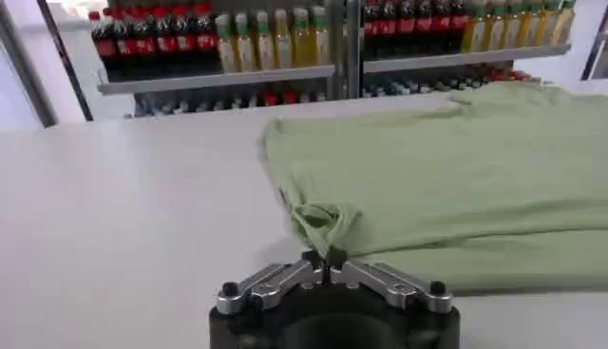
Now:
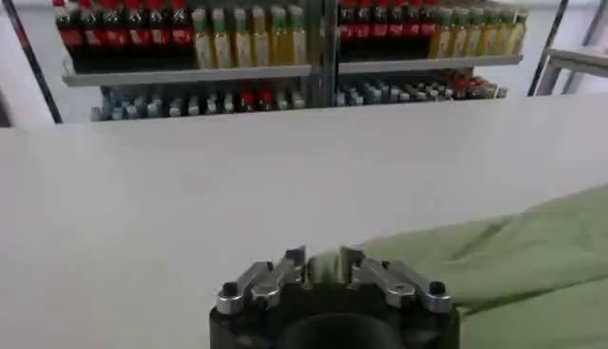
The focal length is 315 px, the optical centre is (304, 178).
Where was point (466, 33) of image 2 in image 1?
[504, 23]
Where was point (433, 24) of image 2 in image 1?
[466, 15]
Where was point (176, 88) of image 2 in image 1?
[202, 94]
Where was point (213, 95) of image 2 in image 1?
[238, 99]
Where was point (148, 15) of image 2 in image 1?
[174, 23]
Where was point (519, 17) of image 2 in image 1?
[565, 2]
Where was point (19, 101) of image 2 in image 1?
[66, 113]
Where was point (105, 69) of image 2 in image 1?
[135, 77]
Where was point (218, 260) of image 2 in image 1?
[200, 255]
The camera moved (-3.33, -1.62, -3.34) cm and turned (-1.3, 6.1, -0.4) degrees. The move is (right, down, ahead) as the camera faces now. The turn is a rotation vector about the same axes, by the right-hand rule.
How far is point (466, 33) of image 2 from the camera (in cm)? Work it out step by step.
In image 1: (504, 23)
Lens distortion: small
With the camera's turn undone = (504, 23) rotated by (1.3, -6.1, 0.4) degrees = (463, 25)
Shift in y = 25 − 33 = -8 px, too small to triangulate
Estimated depth ≈ 131.4 cm
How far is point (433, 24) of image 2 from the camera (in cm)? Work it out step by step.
In image 1: (466, 15)
Lens distortion: small
With the camera's turn undone = (466, 15) rotated by (1.3, -6.1, 0.4) degrees = (428, 15)
Shift in y = 15 − 24 = -9 px, too small to triangulate
Estimated depth ≈ 128.2 cm
